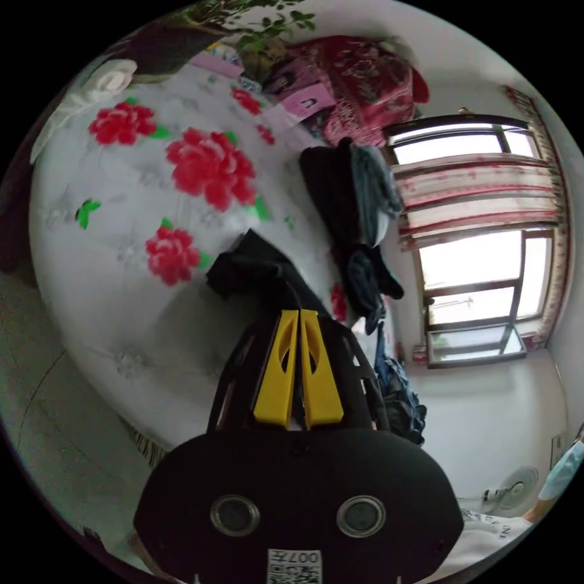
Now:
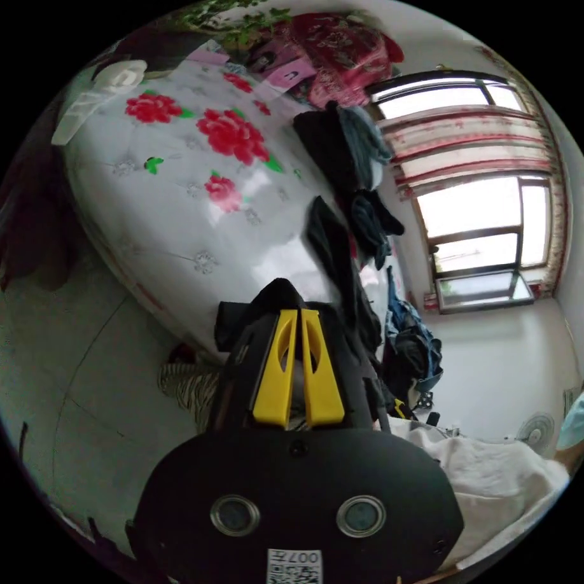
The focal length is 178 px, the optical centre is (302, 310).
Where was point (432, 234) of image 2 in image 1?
[430, 286]
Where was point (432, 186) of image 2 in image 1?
[436, 238]
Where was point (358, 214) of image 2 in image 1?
[355, 273]
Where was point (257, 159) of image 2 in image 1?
[237, 202]
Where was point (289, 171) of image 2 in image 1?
[279, 219]
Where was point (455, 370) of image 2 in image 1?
[440, 426]
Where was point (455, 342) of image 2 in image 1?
[442, 397]
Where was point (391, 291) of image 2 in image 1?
[380, 349]
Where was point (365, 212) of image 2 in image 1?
[362, 271]
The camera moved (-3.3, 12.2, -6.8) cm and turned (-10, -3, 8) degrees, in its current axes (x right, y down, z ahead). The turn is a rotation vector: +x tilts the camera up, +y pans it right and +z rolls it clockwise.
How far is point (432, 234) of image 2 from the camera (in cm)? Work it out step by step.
Match in image 1: (430, 286)
Lens distortion: too large to triangulate
Depth by eye: about 176.5 cm
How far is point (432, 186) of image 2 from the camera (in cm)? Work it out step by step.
Match in image 1: (436, 238)
Lens distortion: too large to triangulate
Depth by eye: about 115.9 cm
